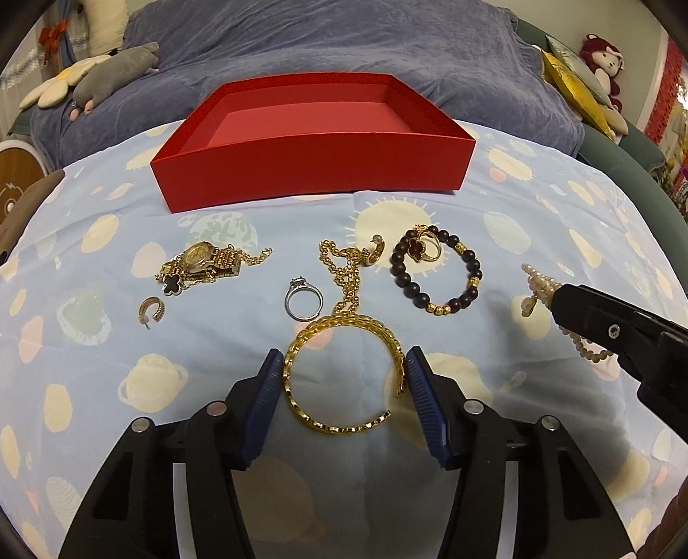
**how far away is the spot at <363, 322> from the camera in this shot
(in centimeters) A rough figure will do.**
14

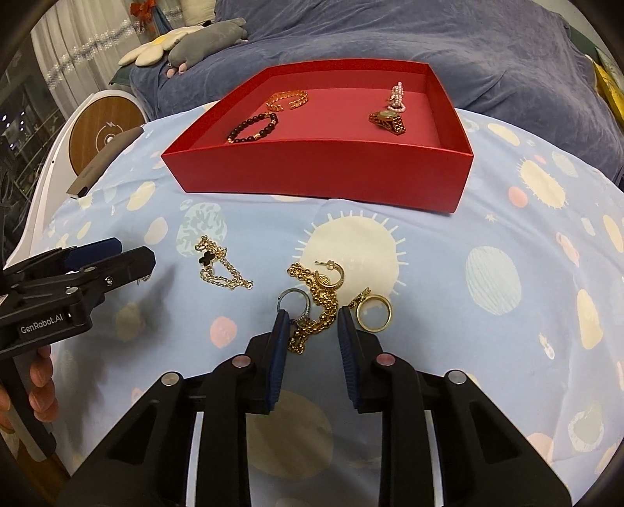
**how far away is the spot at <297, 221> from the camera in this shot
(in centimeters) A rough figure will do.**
16

